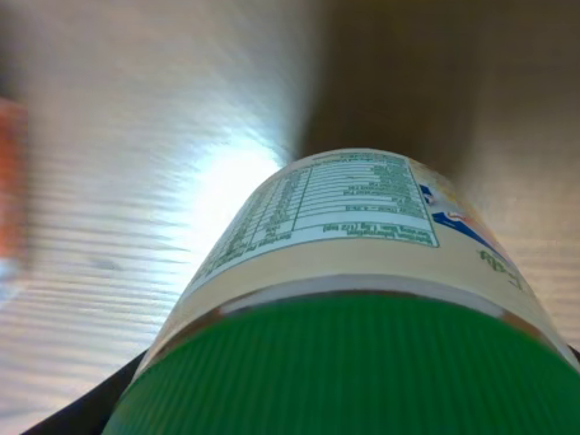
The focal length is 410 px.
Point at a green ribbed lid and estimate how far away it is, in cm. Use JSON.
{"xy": [344, 364], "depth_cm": 4.6}
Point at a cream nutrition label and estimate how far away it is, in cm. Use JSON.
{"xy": [349, 197], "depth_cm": 7.9}
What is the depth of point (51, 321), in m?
0.17
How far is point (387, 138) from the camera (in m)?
0.13
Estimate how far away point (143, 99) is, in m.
0.13
